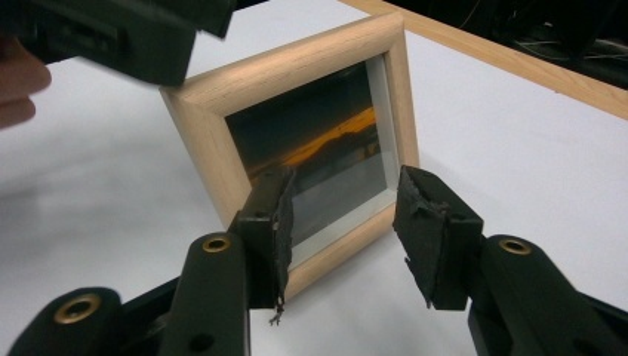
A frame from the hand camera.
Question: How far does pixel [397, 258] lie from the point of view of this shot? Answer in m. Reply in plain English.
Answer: Seen from the camera, pixel [397, 258] lies at a depth of 0.201 metres.

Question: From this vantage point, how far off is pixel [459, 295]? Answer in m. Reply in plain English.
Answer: The camera is separated from pixel [459, 295] by 0.076 metres.

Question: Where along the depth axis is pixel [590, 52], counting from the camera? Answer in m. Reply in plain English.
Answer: Pixel [590, 52] is at a depth of 1.500 metres.

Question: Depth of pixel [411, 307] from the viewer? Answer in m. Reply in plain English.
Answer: The camera's distance to pixel [411, 307] comes out to 0.181 metres.

